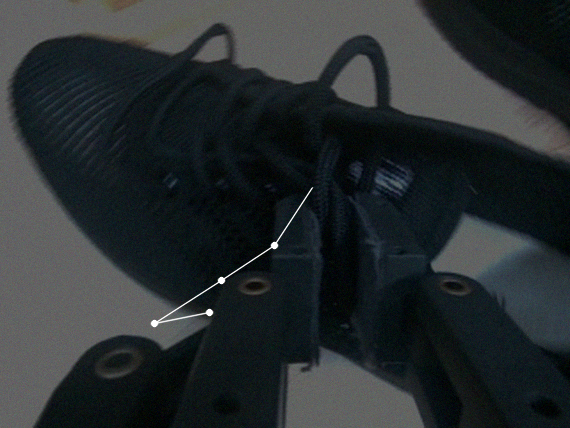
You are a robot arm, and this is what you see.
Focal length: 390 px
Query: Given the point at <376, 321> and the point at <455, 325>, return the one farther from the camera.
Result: point at <376, 321>
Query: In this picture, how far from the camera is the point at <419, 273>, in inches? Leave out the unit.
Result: 3.1
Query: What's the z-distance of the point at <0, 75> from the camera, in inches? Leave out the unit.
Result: 8.5
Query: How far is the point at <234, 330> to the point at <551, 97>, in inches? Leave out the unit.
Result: 9.1
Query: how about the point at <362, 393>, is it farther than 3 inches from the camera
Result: yes
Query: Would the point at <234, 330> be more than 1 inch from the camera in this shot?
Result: yes
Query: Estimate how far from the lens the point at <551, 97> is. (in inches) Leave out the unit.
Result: 8.3
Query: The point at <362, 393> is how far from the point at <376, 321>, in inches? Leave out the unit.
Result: 4.2
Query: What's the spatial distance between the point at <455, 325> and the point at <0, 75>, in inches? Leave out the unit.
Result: 10.2
